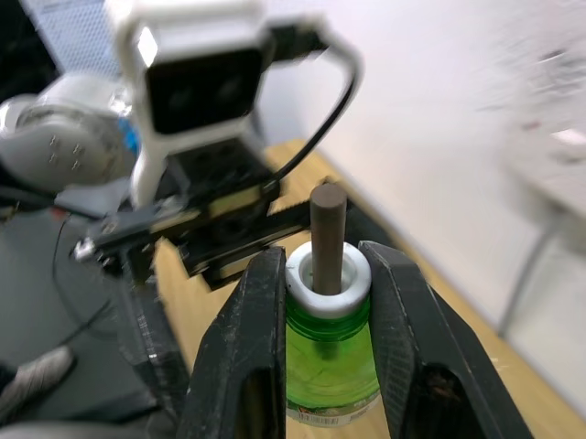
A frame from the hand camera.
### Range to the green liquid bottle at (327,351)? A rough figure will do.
approximately 9 cm

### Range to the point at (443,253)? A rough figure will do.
approximately 41 cm

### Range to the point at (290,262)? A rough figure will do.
approximately 9 cm

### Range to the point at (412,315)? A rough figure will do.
approximately 7 cm

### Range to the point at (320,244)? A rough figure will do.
approximately 8 cm

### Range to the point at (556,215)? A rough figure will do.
approximately 25 cm

